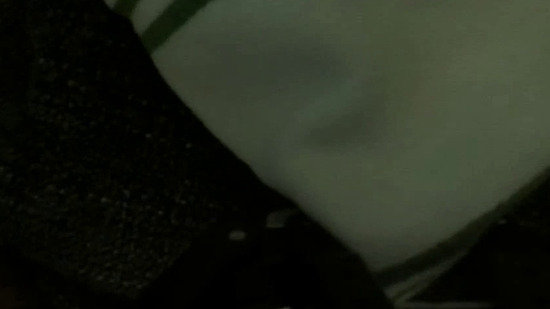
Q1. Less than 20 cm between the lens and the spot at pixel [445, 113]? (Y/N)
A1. Y.

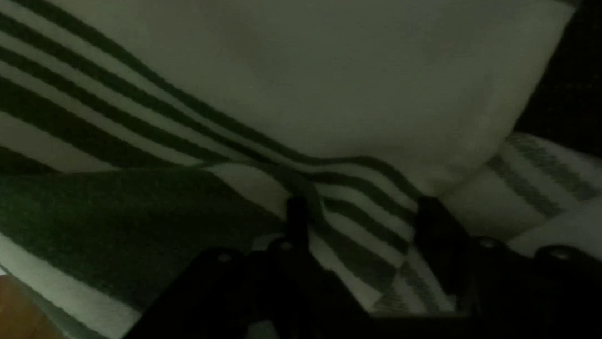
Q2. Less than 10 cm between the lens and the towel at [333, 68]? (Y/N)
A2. N.

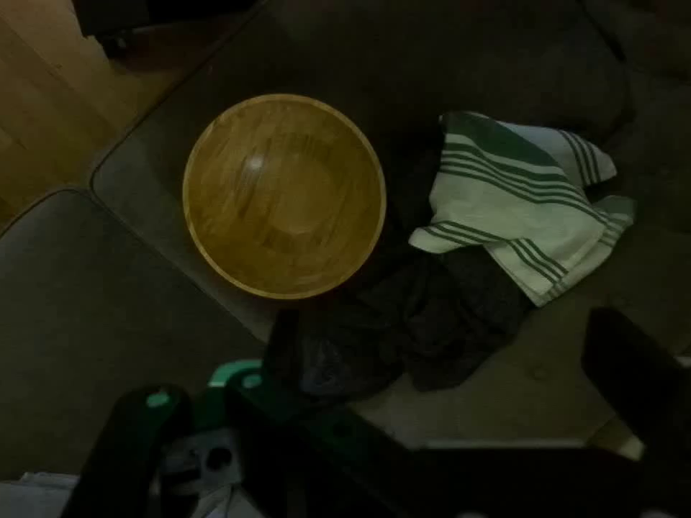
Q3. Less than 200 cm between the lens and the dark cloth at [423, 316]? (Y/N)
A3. Y.

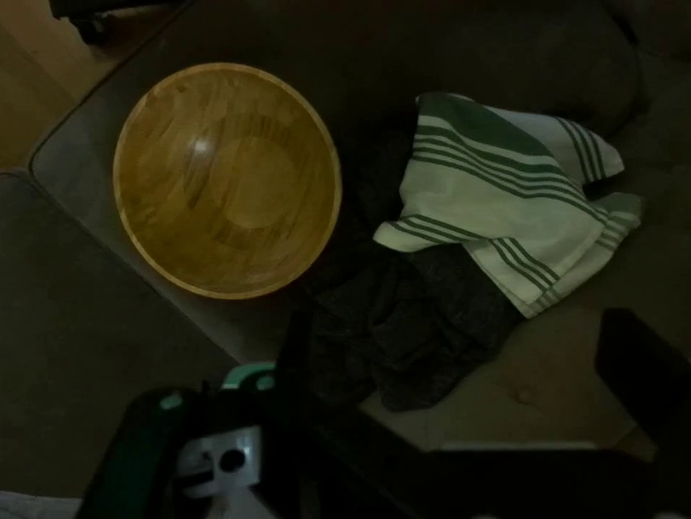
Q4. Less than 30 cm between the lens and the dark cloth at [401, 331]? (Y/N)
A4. N.

